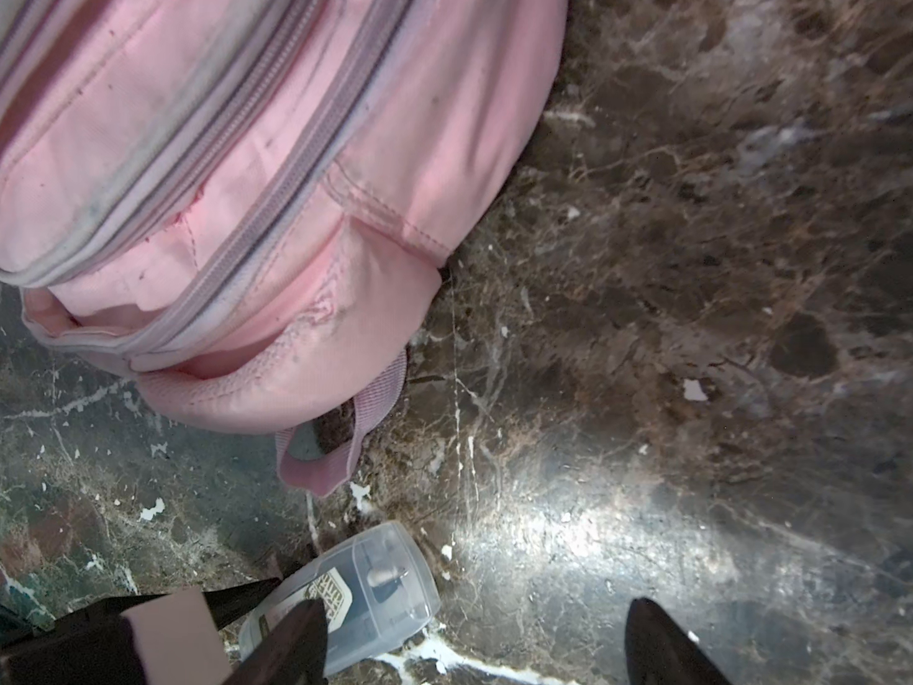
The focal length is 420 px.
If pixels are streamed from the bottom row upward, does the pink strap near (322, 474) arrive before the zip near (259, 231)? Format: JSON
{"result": "yes"}
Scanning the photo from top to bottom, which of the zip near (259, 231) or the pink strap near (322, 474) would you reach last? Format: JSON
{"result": "the pink strap"}
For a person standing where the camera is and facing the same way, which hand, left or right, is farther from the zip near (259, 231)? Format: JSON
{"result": "right"}
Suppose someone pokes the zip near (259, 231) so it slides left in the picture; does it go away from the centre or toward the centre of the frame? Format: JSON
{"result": "away from the centre"}
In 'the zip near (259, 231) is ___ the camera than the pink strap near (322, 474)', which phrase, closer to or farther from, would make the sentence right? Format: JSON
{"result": "closer to"}
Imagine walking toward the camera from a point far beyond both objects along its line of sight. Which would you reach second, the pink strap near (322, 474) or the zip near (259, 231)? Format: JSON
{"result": "the zip"}
